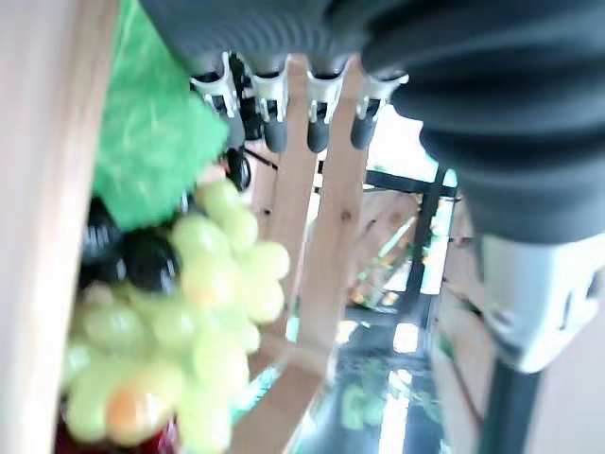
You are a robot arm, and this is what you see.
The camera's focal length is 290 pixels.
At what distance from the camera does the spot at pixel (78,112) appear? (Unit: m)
0.070 m
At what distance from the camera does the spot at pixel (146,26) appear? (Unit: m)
0.100 m
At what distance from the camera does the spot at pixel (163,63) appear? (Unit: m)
0.107 m
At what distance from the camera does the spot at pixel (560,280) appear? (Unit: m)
0.097 m
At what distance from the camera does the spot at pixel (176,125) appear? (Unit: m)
0.114 m
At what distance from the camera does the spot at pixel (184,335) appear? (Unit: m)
0.110 m
